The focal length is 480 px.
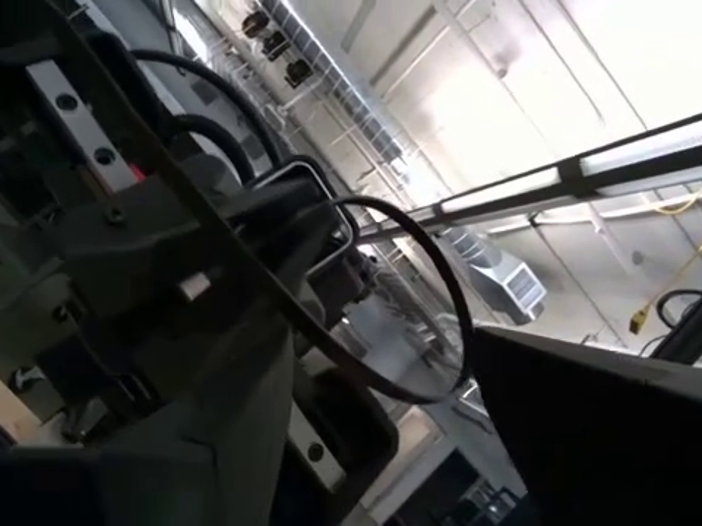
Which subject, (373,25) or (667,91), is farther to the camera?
(373,25)

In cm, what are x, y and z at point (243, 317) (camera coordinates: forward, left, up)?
(12.1, 2.8, -1.4)

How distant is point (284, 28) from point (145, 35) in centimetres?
172.8

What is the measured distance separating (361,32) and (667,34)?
2.27 meters

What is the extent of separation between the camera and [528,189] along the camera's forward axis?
2190mm

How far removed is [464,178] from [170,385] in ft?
12.88

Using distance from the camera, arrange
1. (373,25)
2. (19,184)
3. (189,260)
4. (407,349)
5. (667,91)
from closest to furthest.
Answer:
(189,260) → (19,184) → (667,91) → (373,25) → (407,349)

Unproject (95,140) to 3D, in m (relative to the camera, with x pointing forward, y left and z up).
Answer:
(0.154, 0.084, 0.040)

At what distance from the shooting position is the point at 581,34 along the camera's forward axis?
7.928 feet

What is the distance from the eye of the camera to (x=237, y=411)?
0.07 meters

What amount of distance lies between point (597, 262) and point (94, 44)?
387.6 centimetres

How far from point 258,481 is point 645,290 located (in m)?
3.82

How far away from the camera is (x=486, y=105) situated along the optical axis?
3230 mm

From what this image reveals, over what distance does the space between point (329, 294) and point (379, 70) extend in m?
4.01

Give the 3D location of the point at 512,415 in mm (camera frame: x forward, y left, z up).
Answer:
(87, -30, -28)

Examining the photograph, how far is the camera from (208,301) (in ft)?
0.40

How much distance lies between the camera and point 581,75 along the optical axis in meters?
2.56

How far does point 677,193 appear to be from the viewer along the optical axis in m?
2.64

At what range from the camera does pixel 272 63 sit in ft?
14.44

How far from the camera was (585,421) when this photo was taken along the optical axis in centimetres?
6.9

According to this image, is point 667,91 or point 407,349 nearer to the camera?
point 667,91

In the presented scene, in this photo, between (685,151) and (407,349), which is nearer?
(685,151)

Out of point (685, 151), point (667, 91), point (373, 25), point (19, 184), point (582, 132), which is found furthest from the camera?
point (373, 25)
